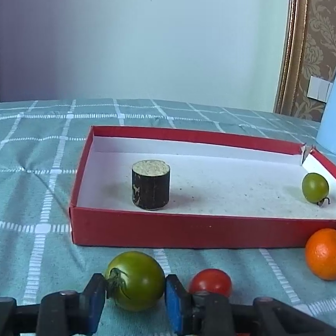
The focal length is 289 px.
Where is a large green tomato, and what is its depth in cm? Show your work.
Pixel: (137, 279)
Endpoints: (125, 252), (147, 308)
Size in the image = √((147 − 125)² + (308 − 252)²) = 60 px
Physical size ≈ 3.3 cm
Depth = focal length × physical size ÷ size in the image = 289 × 3.3 ÷ 60 = 15.9 cm
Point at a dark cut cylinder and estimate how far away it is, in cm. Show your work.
Pixel: (150, 184)
Endpoints: (131, 184), (169, 184)
Size in the image = 169 − 131 = 38 px
Physical size ≈ 3.4 cm
Depth = focal length × physical size ÷ size in the image = 289 × 3.4 ÷ 38 = 25.9 cm
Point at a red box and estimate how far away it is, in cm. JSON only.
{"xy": [183, 232], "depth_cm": 21.4}
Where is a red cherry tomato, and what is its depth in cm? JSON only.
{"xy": [210, 281], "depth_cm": 16.9}
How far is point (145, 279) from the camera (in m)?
0.15
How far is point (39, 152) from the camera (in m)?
0.36
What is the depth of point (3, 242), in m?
0.21
